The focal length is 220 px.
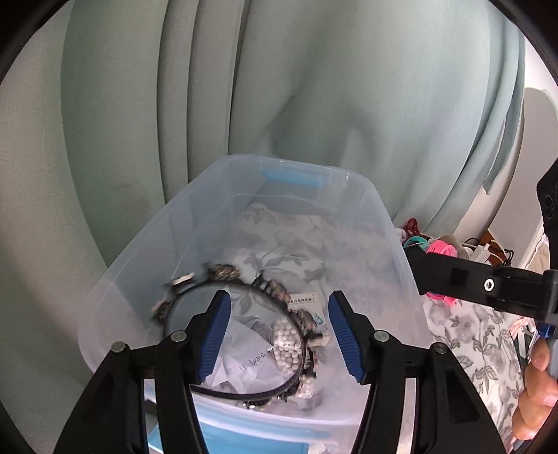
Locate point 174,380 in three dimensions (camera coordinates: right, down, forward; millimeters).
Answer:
(-32, 43, 50)

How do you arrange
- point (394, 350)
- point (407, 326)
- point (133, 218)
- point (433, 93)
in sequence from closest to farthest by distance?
point (394, 350)
point (407, 326)
point (133, 218)
point (433, 93)

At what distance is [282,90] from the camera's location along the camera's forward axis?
0.997ft

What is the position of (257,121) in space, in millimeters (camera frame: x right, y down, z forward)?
(-37, -211, 339)

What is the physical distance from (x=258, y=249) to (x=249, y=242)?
0.081 feet

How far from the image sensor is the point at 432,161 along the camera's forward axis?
323 mm

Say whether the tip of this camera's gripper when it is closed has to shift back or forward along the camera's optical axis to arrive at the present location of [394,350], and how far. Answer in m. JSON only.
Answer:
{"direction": "back", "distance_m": 0.068}

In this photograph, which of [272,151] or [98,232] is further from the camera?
[272,151]

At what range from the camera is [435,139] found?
0.295m

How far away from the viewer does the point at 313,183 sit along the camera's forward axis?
0.295 meters

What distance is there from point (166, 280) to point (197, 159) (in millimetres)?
206

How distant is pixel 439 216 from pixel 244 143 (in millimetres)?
477

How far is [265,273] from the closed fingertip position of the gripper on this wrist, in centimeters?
21.4

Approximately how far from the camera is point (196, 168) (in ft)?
1.007

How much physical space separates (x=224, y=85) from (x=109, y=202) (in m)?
0.220

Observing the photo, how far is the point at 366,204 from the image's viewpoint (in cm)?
24.5

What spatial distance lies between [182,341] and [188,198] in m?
0.162

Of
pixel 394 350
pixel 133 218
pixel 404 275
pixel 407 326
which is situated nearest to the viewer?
pixel 394 350

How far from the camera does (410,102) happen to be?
0.877ft

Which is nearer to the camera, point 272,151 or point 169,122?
point 169,122

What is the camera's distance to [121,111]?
13.1cm

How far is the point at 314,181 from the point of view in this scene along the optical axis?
293 millimetres

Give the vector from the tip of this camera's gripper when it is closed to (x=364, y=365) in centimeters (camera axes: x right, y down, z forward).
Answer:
(3.2, 1.1, -6.7)

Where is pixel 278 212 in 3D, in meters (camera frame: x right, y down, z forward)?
(0.001, -0.044, 0.336)

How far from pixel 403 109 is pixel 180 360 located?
0.435m

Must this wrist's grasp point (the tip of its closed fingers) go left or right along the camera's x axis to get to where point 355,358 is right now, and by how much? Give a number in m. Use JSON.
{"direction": "right", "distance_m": 0.030}

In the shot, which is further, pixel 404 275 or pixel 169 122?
pixel 169 122
